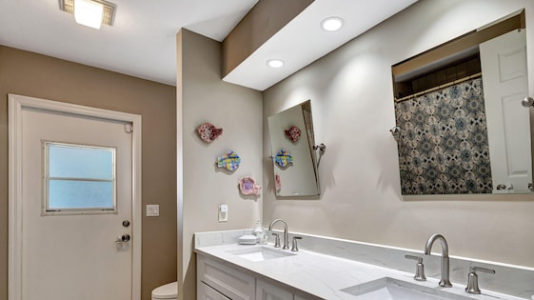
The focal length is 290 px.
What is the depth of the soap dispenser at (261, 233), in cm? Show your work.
Endpoints: (255, 222), (264, 243)
True span ≈ 18.5 cm
Apparent span = √((264 - 255)² + (243 - 222)²) = 23 px
Distance from the camera = focal length × true span / apparent span = 290 × 18.5 / 23 = 233.3 cm
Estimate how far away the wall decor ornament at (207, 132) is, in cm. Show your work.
Endpoints: (195, 130), (223, 130)
True span ≈ 20.6 cm
Apparent span = 223 - 195 = 28 px
Distance from the camera = focal length × true span / apparent span = 290 × 20.6 / 28 = 213.4 cm
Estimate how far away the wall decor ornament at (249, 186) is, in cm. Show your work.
Endpoints: (238, 186), (261, 186)
True span ≈ 19.0 cm
Apparent span = 261 - 238 = 23 px
Distance from the camera = focal length × true span / apparent span = 290 × 19.0 / 23 = 239.6 cm
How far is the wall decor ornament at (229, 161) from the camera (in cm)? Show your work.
Endpoints: (215, 161), (241, 161)
True span ≈ 20.0 cm
Apparent span = 241 - 215 = 26 px
Distance from the camera = focal length × true span / apparent span = 290 × 20.0 / 26 = 223.1 cm
